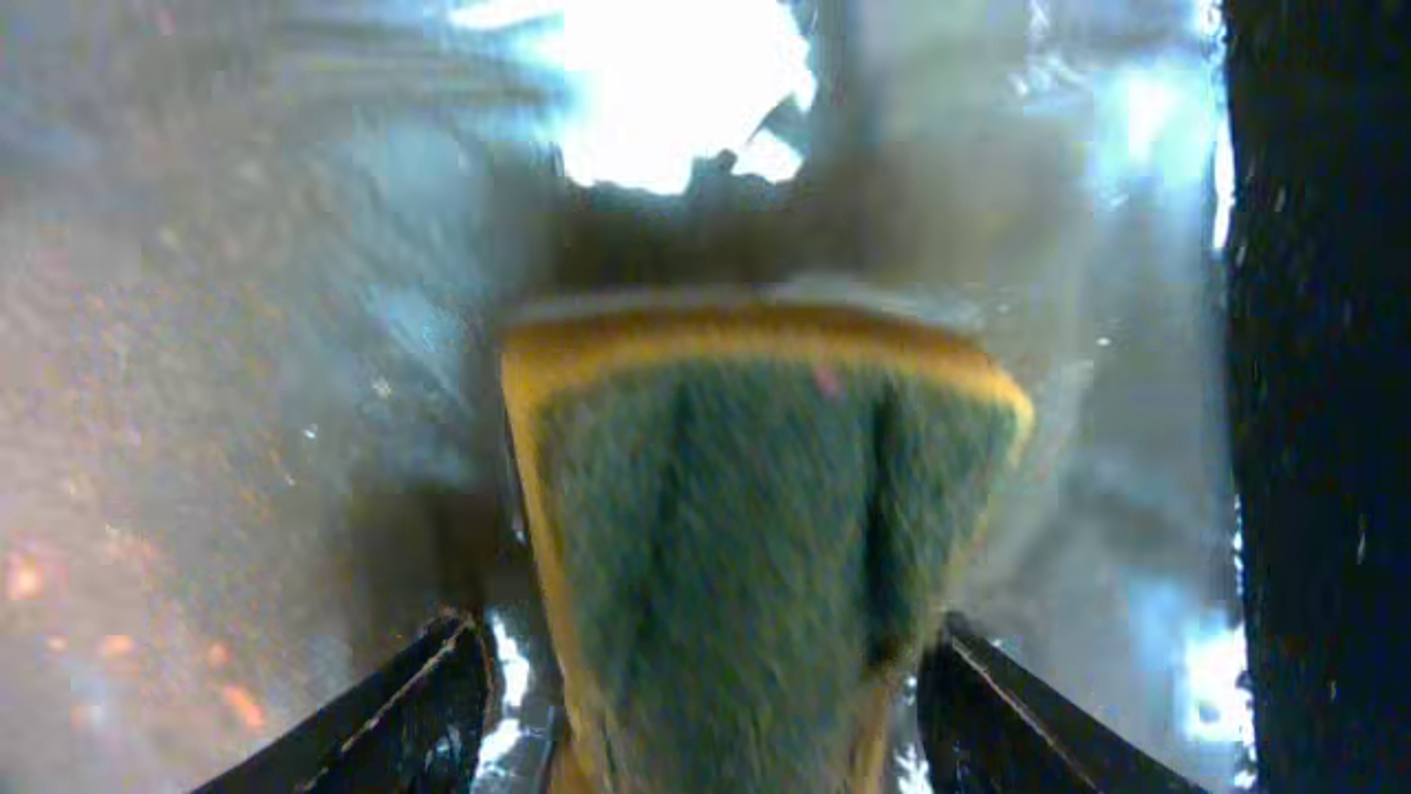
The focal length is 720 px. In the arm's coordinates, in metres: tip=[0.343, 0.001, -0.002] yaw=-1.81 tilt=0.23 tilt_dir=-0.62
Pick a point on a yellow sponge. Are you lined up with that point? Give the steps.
Yellow sponge: at (759, 530)
Spot straight below the gripper: (697, 656)
Offset right in the image ≈ 0.005 m
Offset up in the image ≈ 0.025 m
Image right, in the arm's axes = (cos(yaw), sin(yaw)) = (cos(-1.81), sin(-1.81)) = (-0.237, -0.972)
Image up, in the arm's axes = (-sin(yaw), cos(yaw)) = (0.972, -0.237)
Move = offset right × image right + offset up × image up = 0.005 × (-0.237, -0.972) + 0.025 × (0.972, -0.237) = (0.023, -0.011) m
Goal = tip + move = (0.343, 0.001) + (0.023, -0.011) = (0.366, -0.010) m
Distance to move = √(0.023² + (-0.011)²) = 0.025 m
Lined up (within 0.02 m)? 0.025 ≥ 0.02, so no
